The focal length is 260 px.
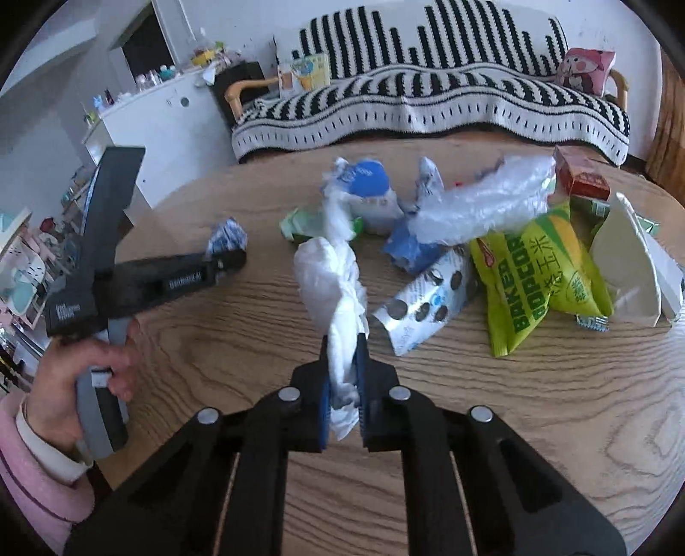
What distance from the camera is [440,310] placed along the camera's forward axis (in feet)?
0.470

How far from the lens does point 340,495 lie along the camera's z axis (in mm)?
102

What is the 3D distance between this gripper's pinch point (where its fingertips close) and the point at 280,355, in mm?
59

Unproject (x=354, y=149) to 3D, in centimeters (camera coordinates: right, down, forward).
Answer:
(1.5, -20.3, 36.7)

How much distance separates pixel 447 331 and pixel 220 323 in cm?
17.2

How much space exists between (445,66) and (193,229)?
1248 mm

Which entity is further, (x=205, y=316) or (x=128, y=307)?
(x=205, y=316)

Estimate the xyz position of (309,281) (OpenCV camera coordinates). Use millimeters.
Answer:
(-16, 0, 121)

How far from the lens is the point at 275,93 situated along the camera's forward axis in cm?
113.0

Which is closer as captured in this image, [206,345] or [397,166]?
[206,345]

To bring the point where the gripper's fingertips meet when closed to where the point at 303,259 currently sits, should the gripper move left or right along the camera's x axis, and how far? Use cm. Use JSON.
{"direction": "left", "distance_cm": 2.0}

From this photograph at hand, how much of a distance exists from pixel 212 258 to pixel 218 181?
0.341 m

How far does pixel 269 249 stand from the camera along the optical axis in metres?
0.247

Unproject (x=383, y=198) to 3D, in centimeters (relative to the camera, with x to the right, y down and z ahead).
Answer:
(3.1, -6.5, 19.7)

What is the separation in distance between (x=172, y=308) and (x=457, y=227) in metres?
0.264

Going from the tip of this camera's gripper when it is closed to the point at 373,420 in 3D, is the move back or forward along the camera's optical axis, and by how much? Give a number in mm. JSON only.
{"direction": "back", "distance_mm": 60}

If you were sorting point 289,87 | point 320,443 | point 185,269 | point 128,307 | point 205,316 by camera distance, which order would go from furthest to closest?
1. point 289,87
2. point 205,316
3. point 185,269
4. point 128,307
5. point 320,443

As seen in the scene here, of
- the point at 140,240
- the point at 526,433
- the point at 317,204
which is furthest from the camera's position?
the point at 140,240

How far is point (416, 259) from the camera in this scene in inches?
6.34

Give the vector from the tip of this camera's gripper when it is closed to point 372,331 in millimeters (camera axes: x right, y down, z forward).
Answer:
(16, -5, 32)

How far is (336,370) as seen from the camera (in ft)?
0.319

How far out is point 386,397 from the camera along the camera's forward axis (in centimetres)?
7.7

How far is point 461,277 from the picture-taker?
145mm

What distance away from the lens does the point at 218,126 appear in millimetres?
1258

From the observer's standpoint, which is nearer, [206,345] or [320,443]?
[320,443]

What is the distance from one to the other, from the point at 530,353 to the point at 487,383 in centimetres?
3.4

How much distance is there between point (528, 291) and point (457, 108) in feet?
2.609
